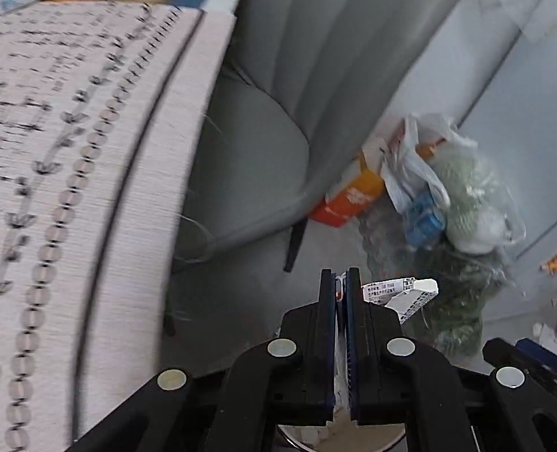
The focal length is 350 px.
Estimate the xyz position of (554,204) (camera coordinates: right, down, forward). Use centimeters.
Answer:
(63.1, -3.5, 63.1)

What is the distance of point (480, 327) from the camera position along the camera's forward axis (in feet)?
2.69

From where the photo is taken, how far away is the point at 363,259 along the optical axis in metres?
1.09

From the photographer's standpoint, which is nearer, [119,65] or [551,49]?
[119,65]

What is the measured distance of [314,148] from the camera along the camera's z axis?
0.63 m

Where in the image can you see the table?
[22,168]

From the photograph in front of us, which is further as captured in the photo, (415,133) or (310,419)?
(415,133)

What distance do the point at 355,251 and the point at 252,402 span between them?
107.4 centimetres

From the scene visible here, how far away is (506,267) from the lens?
2.408 feet

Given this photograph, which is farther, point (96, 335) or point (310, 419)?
point (96, 335)

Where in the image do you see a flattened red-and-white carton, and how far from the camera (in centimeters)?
(400, 291), 15.2 centimeters

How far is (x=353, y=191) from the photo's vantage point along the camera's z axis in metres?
0.98

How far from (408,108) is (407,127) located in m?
0.11

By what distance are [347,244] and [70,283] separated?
1020 mm

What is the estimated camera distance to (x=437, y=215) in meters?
0.79

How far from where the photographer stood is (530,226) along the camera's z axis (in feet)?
2.31

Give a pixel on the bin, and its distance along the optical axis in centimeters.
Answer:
(337,445), 50.9 centimeters

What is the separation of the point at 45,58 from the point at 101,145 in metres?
0.14

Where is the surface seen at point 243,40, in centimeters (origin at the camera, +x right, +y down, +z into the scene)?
(-8.8, -39.5, 68.7)

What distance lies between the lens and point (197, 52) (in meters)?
0.28
